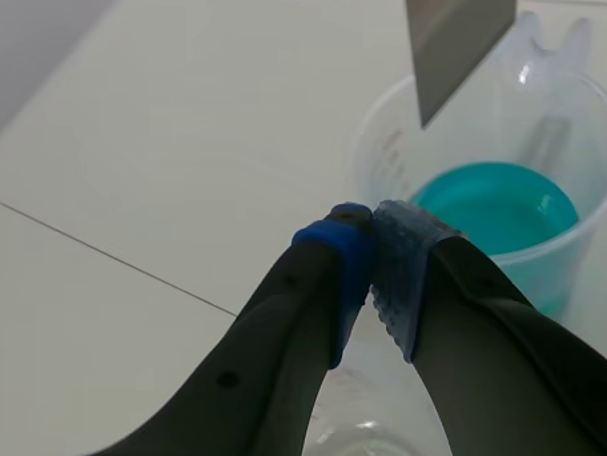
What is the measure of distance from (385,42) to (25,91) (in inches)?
17.25

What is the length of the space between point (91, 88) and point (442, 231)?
38.9 cm

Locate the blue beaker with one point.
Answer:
[507,214]

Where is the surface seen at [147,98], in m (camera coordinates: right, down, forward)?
(-0.116, -0.097, 0.391)

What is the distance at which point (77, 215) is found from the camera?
358mm

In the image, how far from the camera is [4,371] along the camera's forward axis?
31.7cm

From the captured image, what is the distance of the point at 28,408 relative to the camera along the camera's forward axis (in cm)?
29.8

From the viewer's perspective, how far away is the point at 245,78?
0.364 m

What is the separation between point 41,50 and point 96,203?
32.8 centimetres

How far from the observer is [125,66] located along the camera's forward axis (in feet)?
1.376

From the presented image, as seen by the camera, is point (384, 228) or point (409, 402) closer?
point (384, 228)

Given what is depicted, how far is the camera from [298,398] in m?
0.086

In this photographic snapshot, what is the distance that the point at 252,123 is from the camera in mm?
341

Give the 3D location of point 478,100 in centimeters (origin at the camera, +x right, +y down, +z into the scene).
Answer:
(8.1, -5.9, 23.6)

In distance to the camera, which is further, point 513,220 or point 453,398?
point 513,220

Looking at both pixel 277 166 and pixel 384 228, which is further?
pixel 277 166

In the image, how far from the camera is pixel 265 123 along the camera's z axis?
337mm

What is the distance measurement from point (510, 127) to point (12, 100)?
54.3cm
